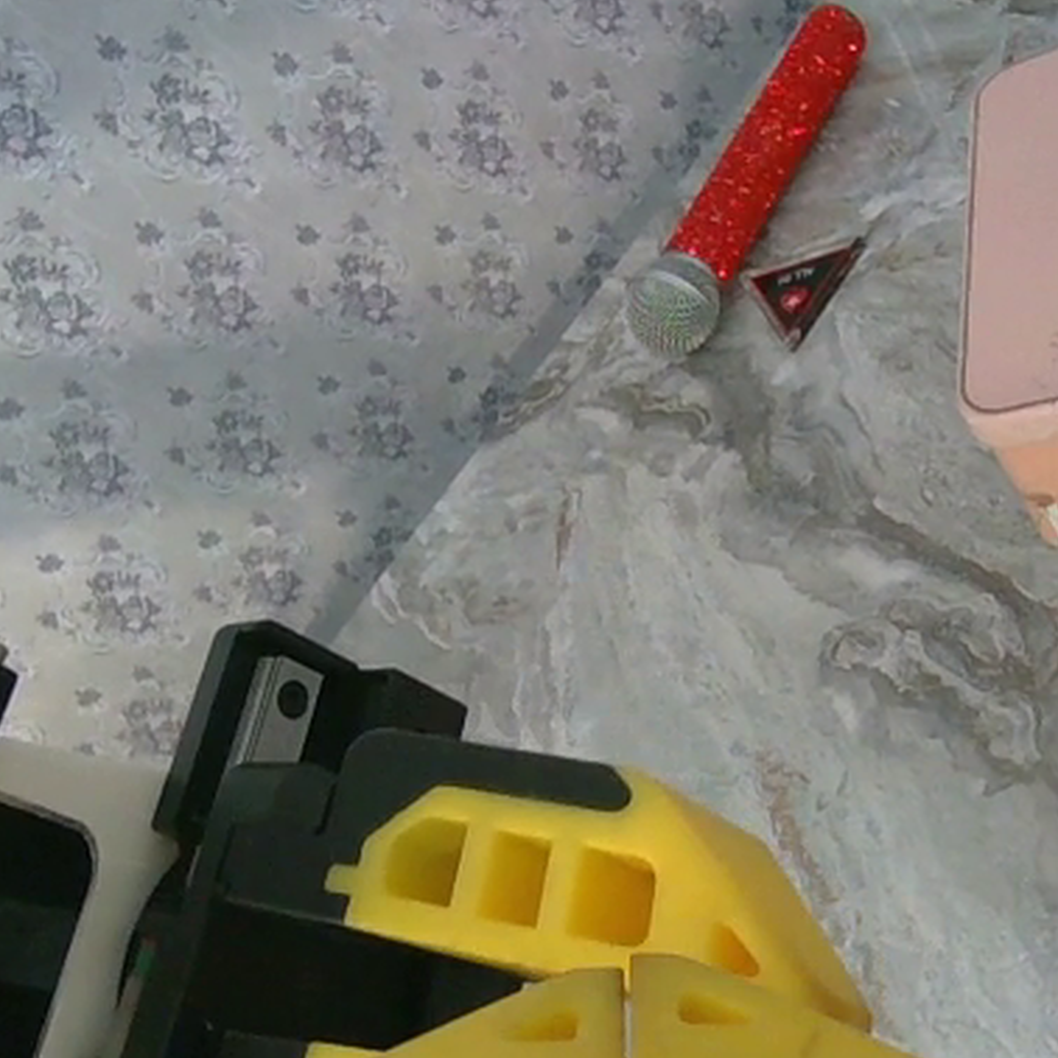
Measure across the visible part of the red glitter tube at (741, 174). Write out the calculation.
Physical size ≈ 3.8 cm
Opposite edges: (720, 162), (781, 196)
Size in pixels = √((781 - 720)² + (196 - 162)²) = 70 px
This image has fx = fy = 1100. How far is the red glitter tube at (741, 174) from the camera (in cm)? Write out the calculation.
Depth = focal length × physical size / size in pixels = 1100 × 3.8 / 70 = 59.7 cm
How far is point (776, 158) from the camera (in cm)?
59.4
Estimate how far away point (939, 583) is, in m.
0.437
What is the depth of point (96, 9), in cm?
52.0
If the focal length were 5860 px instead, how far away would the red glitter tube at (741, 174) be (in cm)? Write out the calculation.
Depth = focal length × physical size / size in pixels = 5860 × 3.8 / 70 = 318.1 cm
